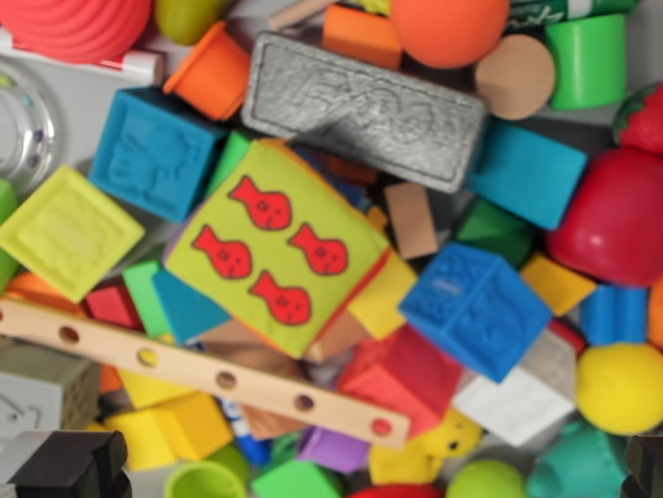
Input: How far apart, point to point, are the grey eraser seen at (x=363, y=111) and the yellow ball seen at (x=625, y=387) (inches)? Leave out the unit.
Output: 9.0
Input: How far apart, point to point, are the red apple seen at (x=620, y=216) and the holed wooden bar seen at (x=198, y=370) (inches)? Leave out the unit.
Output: 10.6
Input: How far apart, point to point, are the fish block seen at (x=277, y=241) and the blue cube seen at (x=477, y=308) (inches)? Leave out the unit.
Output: 4.4
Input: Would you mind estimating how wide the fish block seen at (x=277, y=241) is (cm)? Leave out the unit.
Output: 8.0
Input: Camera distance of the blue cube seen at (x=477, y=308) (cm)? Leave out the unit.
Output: 33.5
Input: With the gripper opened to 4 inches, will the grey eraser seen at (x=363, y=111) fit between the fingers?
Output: yes
